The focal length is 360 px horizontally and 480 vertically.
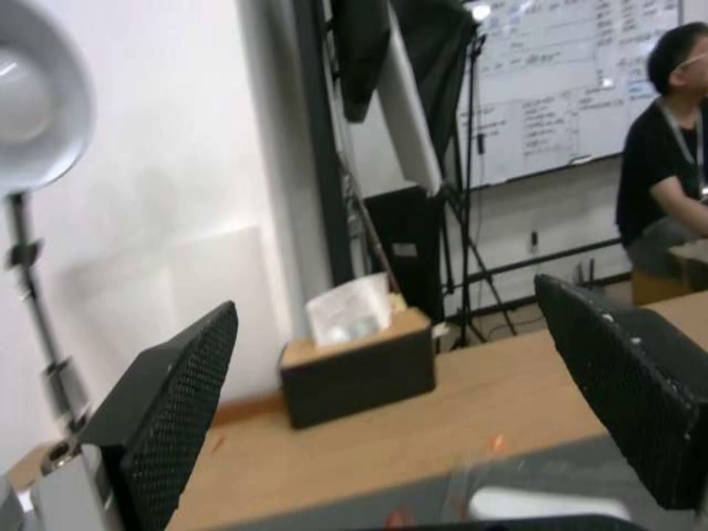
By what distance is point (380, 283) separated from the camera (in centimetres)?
57.4

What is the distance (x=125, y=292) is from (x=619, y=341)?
0.695 meters

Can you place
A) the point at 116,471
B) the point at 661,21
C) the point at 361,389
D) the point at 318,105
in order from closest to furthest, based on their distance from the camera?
the point at 116,471 → the point at 361,389 → the point at 318,105 → the point at 661,21

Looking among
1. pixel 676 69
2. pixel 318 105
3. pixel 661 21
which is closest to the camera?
pixel 318 105

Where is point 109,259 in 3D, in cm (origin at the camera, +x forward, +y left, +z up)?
(60.1, 41.3, 1.4)

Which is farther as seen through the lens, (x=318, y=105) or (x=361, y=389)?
(x=318, y=105)

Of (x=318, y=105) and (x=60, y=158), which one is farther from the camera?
(x=318, y=105)

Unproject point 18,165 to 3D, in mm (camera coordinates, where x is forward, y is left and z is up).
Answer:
(313, 297, 70)

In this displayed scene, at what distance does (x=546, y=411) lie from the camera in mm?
435

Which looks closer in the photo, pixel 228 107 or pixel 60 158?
pixel 60 158

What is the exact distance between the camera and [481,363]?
1.890 ft

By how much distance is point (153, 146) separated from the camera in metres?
0.574

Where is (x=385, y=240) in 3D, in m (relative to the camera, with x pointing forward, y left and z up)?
(2.649, -0.227, 0.167)

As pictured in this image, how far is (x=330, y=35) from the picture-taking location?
28.65 inches

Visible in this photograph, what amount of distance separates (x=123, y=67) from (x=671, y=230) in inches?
82.16

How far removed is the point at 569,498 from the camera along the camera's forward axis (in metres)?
0.318

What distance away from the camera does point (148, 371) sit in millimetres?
84

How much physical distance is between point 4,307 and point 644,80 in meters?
3.254

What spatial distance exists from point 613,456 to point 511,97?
2.366m

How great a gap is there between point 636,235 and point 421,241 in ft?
3.612

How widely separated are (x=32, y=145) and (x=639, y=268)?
7.371 ft

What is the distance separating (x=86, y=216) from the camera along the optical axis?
0.588 metres

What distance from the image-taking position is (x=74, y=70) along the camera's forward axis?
0.327 m
